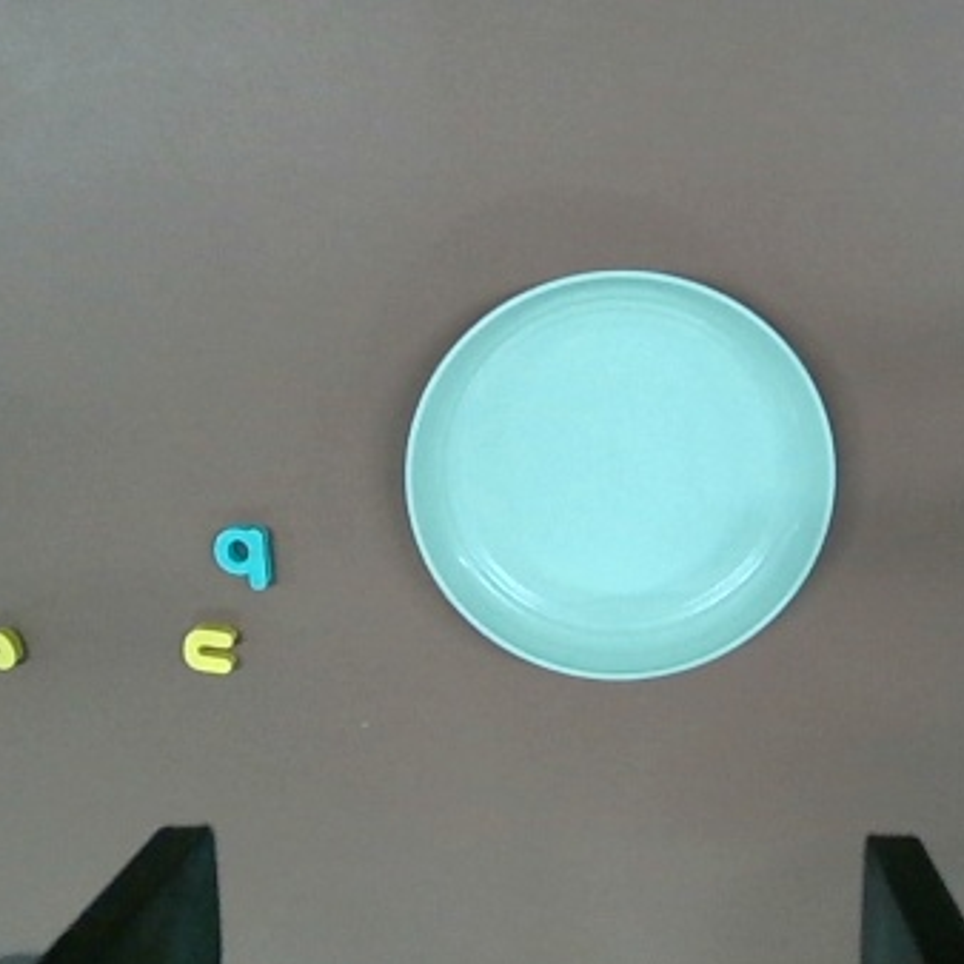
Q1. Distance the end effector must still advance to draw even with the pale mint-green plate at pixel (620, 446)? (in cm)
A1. 36.8

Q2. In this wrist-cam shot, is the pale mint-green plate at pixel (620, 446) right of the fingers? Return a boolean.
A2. True

